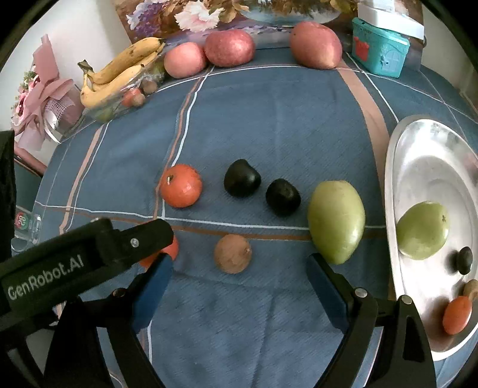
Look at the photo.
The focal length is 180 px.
Prompt: After the small brown fruit at <233, 254> and the green mango trade places, the green mango ends up on which side of where it started in the image, left or right?
Response: left

Prompt: Would a block dropped immediately to the image-left of the small brown fruit at <233, 254> crowd the space between the small brown fruit at <233, 254> and the green mango?
Response: no

